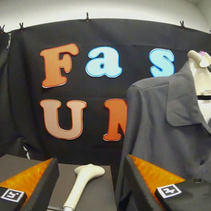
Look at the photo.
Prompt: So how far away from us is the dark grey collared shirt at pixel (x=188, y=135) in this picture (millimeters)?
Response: The camera is 281mm from the dark grey collared shirt at pixel (x=188, y=135).

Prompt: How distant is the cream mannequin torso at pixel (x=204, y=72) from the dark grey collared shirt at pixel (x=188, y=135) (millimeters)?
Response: Approximately 206mm.

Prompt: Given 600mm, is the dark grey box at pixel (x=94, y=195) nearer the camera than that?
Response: yes

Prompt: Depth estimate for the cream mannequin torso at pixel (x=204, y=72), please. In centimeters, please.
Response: Depth: 31.0cm.

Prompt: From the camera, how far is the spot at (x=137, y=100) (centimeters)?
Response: Its depth is about 32.2cm.

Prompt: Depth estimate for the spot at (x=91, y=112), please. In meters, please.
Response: Around 0.967m.

